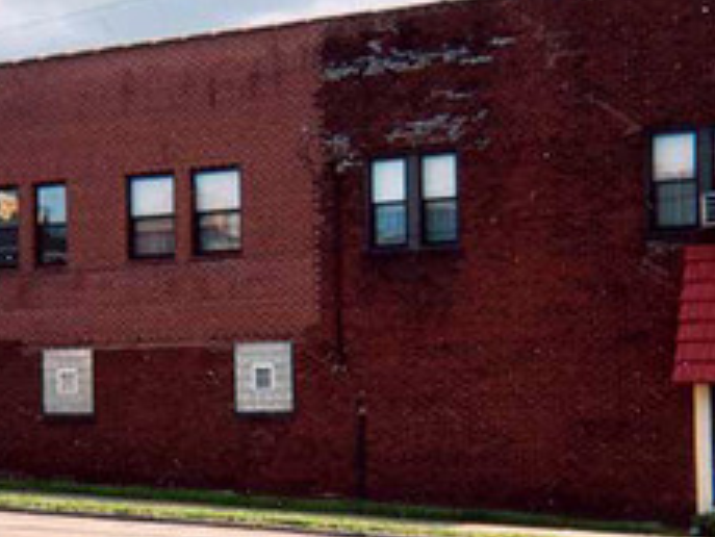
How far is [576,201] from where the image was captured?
28544mm

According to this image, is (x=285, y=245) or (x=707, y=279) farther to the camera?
(x=285, y=245)

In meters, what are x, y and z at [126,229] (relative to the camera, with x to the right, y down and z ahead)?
(-4.35, -0.74, 33.55)

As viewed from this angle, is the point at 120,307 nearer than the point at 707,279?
No

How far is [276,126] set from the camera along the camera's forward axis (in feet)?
104

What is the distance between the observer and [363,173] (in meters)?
30.9

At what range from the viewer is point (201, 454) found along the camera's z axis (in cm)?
3234

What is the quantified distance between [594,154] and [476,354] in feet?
12.5

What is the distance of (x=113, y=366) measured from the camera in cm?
3346

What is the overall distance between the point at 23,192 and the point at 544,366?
11.7 metres

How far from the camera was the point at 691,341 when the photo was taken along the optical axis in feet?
87.1

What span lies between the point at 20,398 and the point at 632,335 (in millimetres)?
12817

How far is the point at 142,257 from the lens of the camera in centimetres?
3347

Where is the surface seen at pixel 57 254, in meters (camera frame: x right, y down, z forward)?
(-5.81, -0.27, 34.48)

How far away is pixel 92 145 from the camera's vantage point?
111 feet

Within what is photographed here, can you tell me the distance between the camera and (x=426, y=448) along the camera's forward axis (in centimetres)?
2999

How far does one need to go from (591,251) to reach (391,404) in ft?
14.7

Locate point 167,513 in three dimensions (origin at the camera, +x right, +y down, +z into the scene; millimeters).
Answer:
(-3002, 3863, 28090)

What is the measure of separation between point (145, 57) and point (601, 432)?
11.3 metres

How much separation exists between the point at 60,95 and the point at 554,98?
34.2 feet
